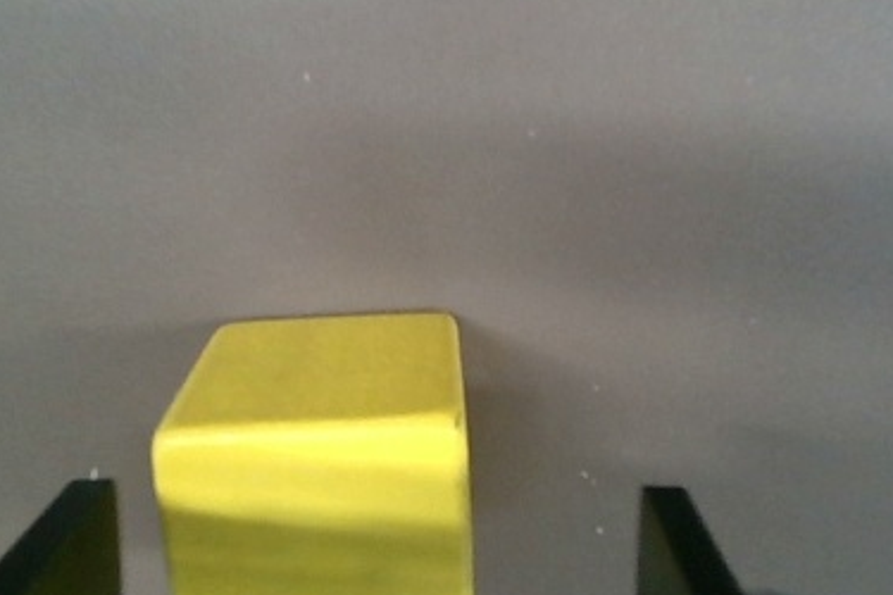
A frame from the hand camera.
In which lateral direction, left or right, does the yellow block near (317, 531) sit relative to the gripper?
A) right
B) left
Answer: B
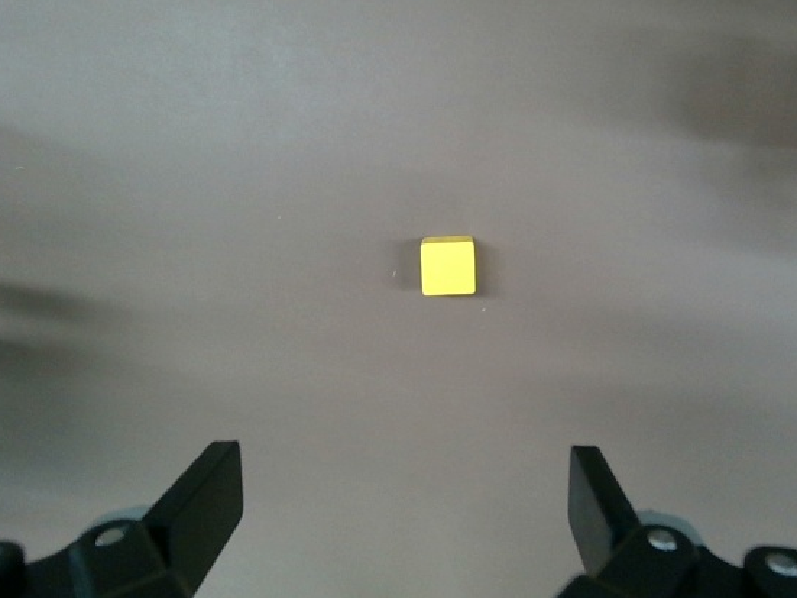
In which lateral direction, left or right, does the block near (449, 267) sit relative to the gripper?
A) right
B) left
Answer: A
